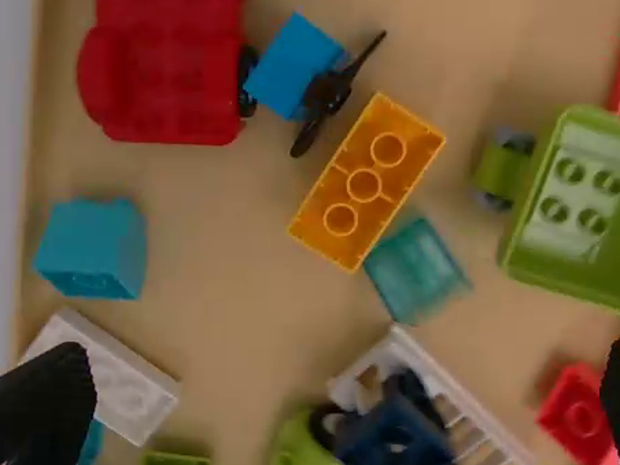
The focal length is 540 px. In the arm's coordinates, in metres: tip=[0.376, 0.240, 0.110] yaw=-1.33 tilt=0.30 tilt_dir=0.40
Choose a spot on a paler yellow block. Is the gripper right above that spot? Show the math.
Paler yellow block: pixel (388, 148)
Going straight down, the gripper lands at: (363, 216)
Offset right in the picture ≈ 0.010 m
Offset up in the picture ≈ 0.026 m
Picture right, in the arm's axes = (cos(yaw), sin(yaw)) = (cos(-1.33), sin(-1.33)) = (0.238, -0.971)
Picture up, in the arm's axes = (-sin(yaw), cos(yaw)) = (0.971, 0.238)
Move = offset right * picture right + offset up * picture up = 0.010 * (0.238, -0.971) + 0.026 * (0.971, 0.238) = (0.028, -0.004) m
Goal = tip + move = (0.376, 0.240) + (0.028, -0.004) = (0.404, 0.236) m
Length of the move = sqrt(0.028^2 + (-0.004)^2) = 0.028 m
Lined up (within 0.02 m)? 0.028 >= 0.02, so no
